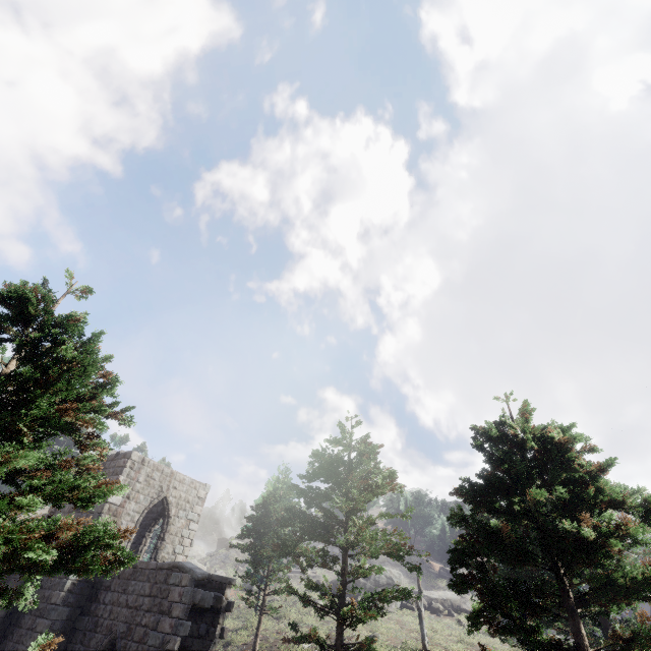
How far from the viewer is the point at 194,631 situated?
14.1 metres

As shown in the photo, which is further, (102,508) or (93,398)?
(102,508)

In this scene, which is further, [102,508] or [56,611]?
[102,508]

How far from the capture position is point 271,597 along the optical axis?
36.1m

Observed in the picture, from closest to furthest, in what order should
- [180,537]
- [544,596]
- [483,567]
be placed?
[483,567], [544,596], [180,537]

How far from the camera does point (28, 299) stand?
5871mm

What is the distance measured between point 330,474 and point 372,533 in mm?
2978

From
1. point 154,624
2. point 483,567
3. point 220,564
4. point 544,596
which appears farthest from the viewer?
point 220,564

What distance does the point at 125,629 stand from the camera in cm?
1224

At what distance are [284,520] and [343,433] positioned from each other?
470 cm

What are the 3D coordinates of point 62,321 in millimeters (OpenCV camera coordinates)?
(-5096, -69, 6309)

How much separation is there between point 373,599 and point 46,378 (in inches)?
533

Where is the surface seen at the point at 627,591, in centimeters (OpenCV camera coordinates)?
(617, 544, 666)

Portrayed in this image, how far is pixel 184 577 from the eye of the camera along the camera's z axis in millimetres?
12383

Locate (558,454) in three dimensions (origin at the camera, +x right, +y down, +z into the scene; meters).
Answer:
(5.82, 3.21, 8.11)

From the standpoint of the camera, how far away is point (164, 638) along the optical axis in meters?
11.3

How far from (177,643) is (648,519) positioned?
14340mm

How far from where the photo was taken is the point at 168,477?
18594 mm

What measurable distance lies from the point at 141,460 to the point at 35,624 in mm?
6716

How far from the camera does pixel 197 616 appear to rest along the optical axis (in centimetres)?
1447

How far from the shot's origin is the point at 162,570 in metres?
13.1

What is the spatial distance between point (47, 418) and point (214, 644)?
14435 millimetres

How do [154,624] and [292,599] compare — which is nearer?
[154,624]
